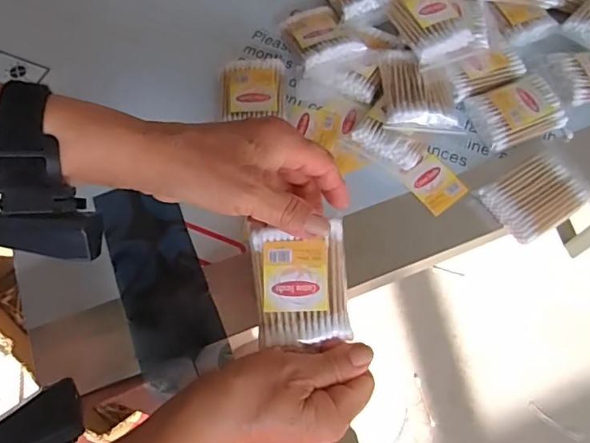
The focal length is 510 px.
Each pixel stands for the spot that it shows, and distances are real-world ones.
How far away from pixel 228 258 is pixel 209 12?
0.859ft

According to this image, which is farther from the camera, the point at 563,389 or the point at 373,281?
the point at 563,389

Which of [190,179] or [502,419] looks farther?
[502,419]

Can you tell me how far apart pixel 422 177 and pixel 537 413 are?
0.560 m

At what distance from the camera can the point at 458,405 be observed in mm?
782

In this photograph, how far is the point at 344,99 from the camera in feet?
1.467

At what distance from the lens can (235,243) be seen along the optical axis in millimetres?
391

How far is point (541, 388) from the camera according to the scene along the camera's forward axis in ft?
2.612

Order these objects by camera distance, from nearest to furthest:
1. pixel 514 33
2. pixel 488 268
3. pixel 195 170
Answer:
pixel 195 170
pixel 514 33
pixel 488 268

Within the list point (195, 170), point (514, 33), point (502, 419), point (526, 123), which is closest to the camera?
point (195, 170)

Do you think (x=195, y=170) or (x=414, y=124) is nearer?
(x=195, y=170)

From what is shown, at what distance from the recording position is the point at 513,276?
0.869 meters

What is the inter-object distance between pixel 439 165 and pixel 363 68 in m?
0.106

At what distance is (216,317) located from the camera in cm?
36.8

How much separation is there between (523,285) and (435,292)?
155 millimetres

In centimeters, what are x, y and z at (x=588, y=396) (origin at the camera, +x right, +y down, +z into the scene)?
(46.3, 27.5, 79.2)

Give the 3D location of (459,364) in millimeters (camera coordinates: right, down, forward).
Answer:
(263, 229, 812)

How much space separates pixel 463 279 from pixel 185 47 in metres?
0.596

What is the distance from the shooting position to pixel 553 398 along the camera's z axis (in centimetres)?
78.9

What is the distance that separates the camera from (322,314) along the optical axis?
315 mm

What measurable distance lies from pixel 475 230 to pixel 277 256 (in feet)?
0.580

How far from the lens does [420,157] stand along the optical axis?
420mm

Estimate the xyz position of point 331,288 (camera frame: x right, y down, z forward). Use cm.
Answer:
(2.3, 4.2, 31.8)
